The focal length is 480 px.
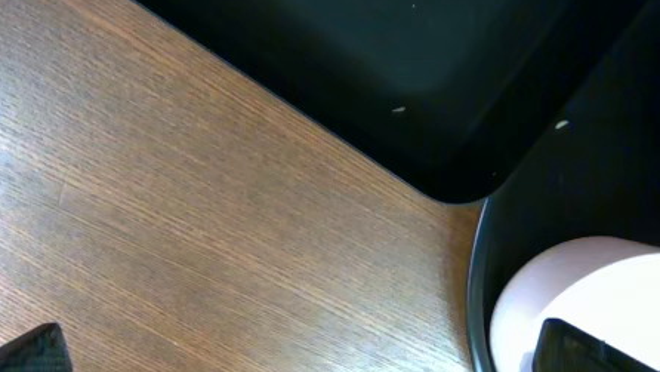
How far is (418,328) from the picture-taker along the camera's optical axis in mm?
272

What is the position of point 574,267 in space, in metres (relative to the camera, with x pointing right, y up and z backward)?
(0.109, -0.036, -0.219)

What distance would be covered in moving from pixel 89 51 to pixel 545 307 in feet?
0.777

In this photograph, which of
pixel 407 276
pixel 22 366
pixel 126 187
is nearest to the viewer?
pixel 22 366

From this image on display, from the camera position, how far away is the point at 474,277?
10.21 inches

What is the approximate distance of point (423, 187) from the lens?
0.233 m

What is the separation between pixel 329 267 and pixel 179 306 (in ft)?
0.275

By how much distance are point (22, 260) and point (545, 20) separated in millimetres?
288

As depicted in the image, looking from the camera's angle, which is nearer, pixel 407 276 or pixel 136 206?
pixel 136 206

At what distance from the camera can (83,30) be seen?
8.50 inches

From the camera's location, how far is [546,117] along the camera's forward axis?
0.211 meters

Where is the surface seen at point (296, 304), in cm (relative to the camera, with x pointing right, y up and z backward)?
(-1.9, -6.5, -26.3)

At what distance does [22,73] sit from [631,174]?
0.307 metres

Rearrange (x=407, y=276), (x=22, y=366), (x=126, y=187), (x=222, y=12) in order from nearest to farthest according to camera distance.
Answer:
(x=22, y=366)
(x=222, y=12)
(x=126, y=187)
(x=407, y=276)

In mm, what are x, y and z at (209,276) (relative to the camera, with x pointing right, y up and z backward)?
(-65, -48, -255)

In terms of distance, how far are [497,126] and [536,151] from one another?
0.028 m

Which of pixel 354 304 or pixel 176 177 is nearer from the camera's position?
pixel 176 177

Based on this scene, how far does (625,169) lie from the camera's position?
25.3 centimetres

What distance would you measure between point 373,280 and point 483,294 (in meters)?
0.059

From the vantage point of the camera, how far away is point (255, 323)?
0.264 metres

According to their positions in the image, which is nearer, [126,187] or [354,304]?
[126,187]

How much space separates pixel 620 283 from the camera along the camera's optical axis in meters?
0.217

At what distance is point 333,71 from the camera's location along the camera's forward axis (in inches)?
8.95
